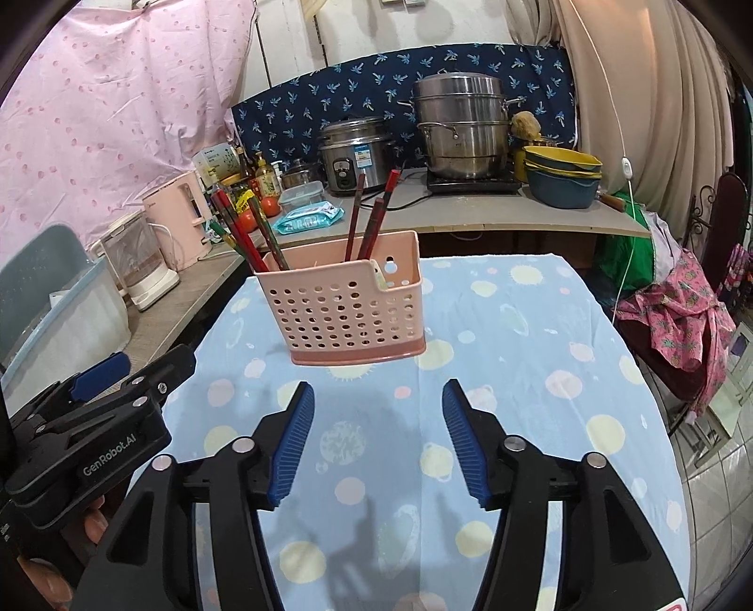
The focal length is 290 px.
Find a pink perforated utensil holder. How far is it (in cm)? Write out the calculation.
Position in the image: (333, 312)
Edge pixels: (272, 311), (421, 292)
Apparent size = √((421 - 272)² + (311 - 292)²) = 150 px
True size ≈ 17.7 cm
Depth = focal length × true size / apparent size = 290 × 17.7 / 150 = 34.2 cm
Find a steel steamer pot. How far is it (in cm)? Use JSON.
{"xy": [461, 109], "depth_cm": 61.4}
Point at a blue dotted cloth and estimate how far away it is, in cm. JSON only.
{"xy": [380, 525], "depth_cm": 21.3}
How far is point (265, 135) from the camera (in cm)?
105.3
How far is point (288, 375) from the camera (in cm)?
37.0
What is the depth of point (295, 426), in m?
0.09
